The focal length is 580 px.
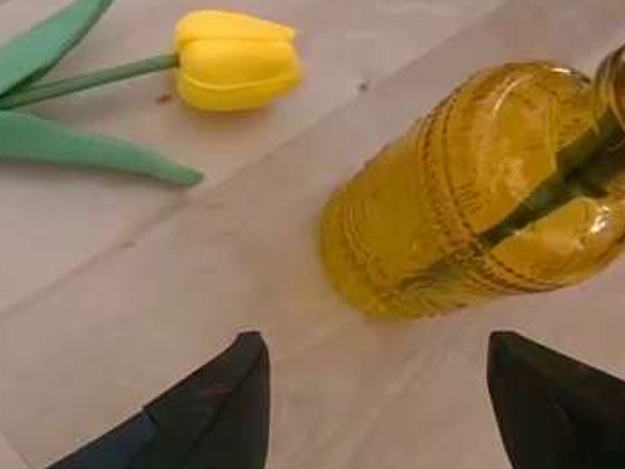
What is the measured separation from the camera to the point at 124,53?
0.217m

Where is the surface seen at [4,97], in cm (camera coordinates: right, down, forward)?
(-9.5, -4.2, 18.3)

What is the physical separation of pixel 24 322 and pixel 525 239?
0.151 metres

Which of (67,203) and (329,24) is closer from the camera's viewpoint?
(67,203)

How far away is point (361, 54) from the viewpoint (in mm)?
255

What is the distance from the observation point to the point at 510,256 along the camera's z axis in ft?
0.483

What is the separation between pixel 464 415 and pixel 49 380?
15.3 cm

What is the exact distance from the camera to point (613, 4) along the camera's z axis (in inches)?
12.83

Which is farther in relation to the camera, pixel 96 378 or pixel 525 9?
pixel 525 9

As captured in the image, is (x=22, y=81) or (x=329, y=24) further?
(x=329, y=24)

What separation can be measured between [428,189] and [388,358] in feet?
0.297

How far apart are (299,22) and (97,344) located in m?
0.152

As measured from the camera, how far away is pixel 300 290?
8.56 inches

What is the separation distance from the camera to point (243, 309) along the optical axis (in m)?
0.208

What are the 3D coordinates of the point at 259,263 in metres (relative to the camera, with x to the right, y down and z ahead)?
(-0.019, 0.011, 0.214)

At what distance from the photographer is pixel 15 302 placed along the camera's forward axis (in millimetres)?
183

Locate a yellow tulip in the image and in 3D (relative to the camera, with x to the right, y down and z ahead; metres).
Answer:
[232, 60], at (-0.027, -0.058, 0.199)

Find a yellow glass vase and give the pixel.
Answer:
(480,203)

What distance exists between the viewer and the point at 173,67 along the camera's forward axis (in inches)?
8.09
